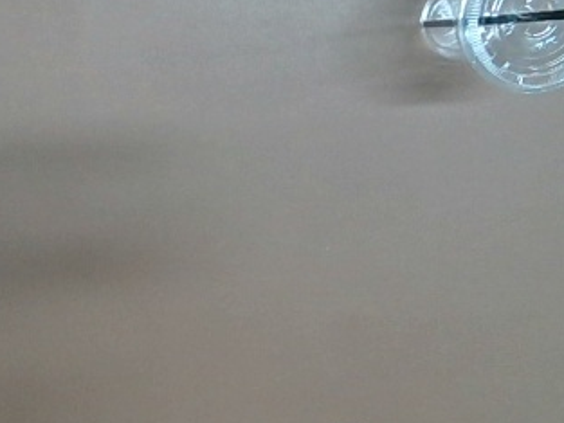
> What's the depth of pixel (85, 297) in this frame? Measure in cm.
About 62.3 cm.
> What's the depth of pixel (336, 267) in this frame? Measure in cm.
About 64.2 cm.
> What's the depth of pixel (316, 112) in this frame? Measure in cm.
About 60.6 cm.
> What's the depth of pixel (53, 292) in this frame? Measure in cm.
About 61.8 cm.
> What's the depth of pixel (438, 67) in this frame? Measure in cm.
About 61.0 cm.
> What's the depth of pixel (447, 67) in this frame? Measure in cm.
About 61.1 cm.
